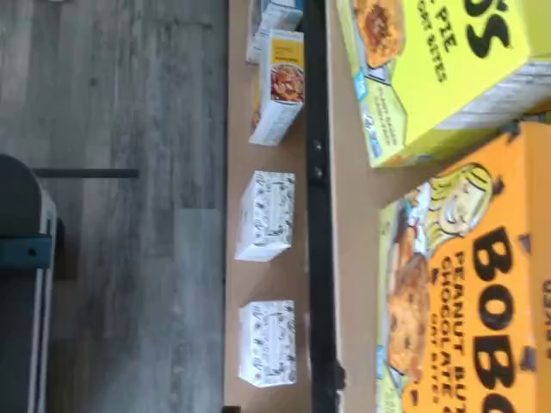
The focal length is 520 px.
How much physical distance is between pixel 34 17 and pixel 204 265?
0.625 m

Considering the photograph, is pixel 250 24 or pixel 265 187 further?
pixel 250 24

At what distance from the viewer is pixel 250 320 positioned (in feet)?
2.545

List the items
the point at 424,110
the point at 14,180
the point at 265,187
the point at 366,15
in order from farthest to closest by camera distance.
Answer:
the point at 265,187
the point at 14,180
the point at 366,15
the point at 424,110

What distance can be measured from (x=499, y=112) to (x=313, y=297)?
180 millimetres

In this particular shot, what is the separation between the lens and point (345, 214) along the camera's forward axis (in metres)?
0.346

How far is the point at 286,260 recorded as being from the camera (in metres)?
0.969

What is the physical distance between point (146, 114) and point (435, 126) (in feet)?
2.908

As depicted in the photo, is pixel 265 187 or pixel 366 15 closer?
pixel 366 15

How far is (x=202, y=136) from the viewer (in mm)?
1088

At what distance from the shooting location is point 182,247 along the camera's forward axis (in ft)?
3.358

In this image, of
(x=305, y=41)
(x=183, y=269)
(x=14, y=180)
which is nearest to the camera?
(x=305, y=41)

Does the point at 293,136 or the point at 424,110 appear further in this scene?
the point at 293,136

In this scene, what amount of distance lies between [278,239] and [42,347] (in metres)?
0.355

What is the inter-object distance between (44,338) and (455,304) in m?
0.623

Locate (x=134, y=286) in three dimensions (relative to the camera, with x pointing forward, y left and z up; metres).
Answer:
(0.988, 0.281, -0.134)

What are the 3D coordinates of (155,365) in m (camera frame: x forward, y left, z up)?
(0.961, 0.235, -0.275)

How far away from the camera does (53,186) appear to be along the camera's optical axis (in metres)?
1.003

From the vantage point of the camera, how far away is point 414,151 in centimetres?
32.8

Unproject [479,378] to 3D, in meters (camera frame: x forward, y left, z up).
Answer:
(0.207, -0.078, -0.064)

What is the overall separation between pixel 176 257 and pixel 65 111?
369 mm

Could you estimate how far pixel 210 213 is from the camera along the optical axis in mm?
1051

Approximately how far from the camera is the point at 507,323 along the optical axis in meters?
0.195
